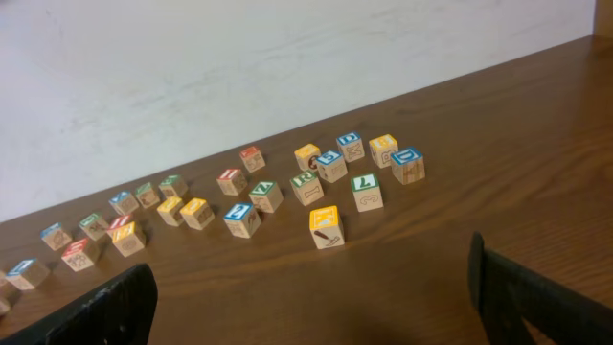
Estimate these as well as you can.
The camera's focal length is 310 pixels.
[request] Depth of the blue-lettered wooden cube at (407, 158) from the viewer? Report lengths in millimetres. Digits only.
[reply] 371
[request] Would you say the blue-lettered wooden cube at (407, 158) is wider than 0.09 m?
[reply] No.
